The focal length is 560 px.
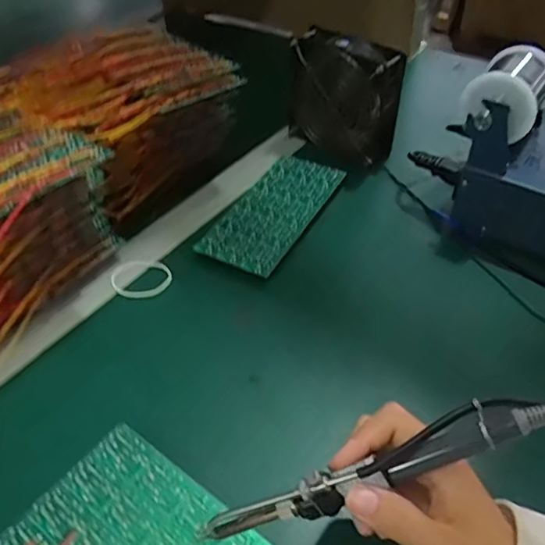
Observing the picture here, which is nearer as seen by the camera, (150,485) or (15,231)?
(150,485)

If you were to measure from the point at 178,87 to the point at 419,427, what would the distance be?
34.9 centimetres

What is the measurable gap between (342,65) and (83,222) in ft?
0.944

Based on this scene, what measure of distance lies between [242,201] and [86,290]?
17.2 cm

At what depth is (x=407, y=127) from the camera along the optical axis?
2.903 ft

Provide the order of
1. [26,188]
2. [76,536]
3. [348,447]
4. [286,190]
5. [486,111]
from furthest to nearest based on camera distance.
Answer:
1. [286,190]
2. [486,111]
3. [26,188]
4. [76,536]
5. [348,447]

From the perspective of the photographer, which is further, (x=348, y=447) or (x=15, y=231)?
(x=15, y=231)

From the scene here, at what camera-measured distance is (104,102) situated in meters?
0.451

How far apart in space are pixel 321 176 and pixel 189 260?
0.168 meters

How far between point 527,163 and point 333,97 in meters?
0.202

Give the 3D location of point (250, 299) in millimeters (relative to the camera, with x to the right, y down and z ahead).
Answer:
(-19, 23, 479)

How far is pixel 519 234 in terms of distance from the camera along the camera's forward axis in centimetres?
50.0

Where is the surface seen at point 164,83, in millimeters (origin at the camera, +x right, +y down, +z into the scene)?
(-94, -163, 482)

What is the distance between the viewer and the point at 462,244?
0.504 m

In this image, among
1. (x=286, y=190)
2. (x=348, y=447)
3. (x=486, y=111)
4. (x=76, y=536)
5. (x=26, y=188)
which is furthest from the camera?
(x=286, y=190)

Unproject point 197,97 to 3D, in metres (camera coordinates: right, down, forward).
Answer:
(-0.068, -0.159, 0.506)

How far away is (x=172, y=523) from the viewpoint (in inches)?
13.10

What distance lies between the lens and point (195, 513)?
336mm

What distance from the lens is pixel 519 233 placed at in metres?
0.498

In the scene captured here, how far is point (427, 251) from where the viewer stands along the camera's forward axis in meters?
0.515

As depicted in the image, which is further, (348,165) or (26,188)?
(348,165)

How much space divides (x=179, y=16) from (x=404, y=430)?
853 millimetres

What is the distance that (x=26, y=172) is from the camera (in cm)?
38.3
